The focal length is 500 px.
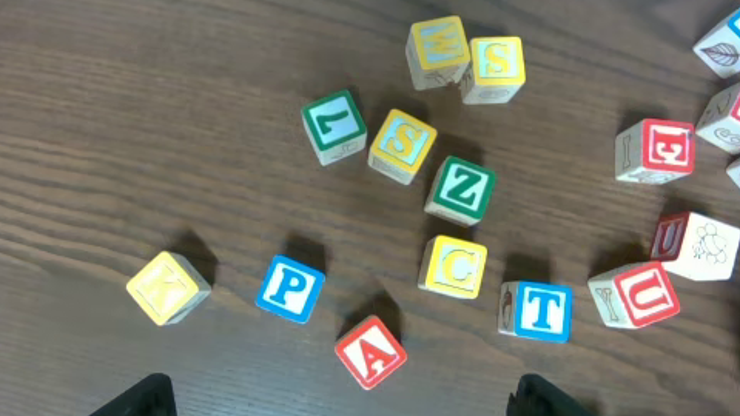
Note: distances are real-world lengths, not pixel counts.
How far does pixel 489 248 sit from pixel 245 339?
6.25 inches

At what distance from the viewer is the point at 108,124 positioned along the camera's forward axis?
0.31 m

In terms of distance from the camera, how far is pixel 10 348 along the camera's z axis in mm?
284

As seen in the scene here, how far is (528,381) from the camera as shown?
91mm

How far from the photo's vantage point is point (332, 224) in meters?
0.31

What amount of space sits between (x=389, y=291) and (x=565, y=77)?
18.1 centimetres

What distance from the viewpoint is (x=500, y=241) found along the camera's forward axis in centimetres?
31.5

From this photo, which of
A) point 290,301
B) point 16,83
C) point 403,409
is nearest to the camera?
point 290,301

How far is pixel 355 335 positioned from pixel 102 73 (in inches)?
9.27

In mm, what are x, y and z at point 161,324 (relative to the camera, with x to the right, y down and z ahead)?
(-114, 64, 264)

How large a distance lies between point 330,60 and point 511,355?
0.22 meters

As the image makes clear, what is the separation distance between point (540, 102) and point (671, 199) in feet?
0.34

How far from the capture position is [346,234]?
1.017ft

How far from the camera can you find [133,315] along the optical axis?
29.3cm

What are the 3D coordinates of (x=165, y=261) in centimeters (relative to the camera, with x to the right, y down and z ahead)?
(-11.3, 2.9, 27.0)

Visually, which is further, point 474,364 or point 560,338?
point 474,364

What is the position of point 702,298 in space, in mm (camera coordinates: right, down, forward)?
(203, 56, 316)

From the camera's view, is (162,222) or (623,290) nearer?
(623,290)

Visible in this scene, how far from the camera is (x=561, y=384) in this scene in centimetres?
30.2

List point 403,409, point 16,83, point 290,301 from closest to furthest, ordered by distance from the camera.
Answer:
point 290,301 < point 403,409 < point 16,83

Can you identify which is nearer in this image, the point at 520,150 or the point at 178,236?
the point at 178,236

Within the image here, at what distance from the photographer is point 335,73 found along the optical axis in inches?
12.96

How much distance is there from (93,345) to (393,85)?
248mm
